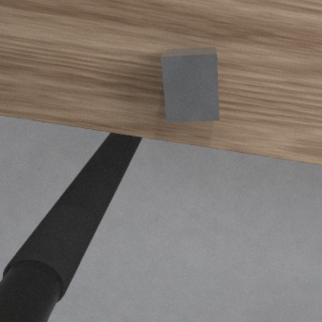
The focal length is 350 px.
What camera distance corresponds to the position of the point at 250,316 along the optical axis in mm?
1719

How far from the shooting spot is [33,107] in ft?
1.443

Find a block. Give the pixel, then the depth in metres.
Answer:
[190, 84], 0.334 metres

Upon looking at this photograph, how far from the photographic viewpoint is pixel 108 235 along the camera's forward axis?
161.6cm

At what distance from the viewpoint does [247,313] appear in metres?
1.713

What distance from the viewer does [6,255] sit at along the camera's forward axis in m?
1.724

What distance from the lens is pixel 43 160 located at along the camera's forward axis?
4.918 ft

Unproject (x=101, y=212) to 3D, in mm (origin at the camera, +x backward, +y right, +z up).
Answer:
(-685, -109, -96)

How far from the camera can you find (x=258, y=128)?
0.415 metres

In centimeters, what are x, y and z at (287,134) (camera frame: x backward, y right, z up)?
(-41.3, 15.6, 3.3)

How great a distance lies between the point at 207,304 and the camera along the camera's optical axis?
171.6 centimetres
